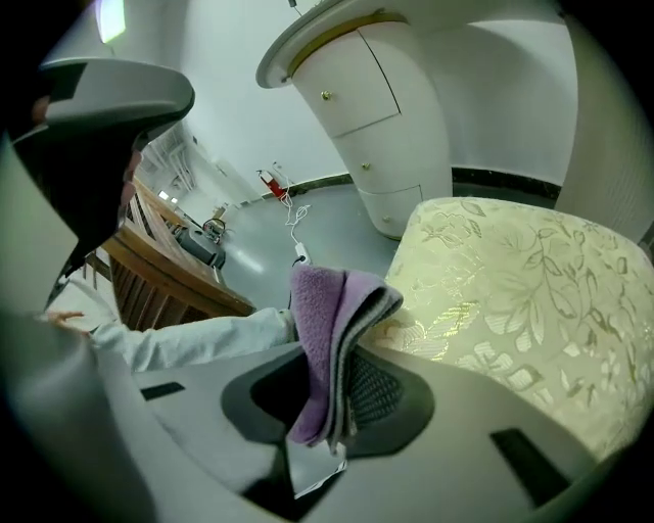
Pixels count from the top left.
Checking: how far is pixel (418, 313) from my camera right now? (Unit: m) That's 0.098 meters.
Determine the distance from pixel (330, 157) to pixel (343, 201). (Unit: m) It's about 0.383 meters.
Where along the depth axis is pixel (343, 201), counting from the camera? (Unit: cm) Maybe 108.5 centimeters.
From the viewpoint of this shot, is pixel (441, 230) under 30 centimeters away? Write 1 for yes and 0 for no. 1
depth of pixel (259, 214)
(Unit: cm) About 215.4 centimeters from the camera.
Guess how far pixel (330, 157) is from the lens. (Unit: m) I'd say 1.062 meters.
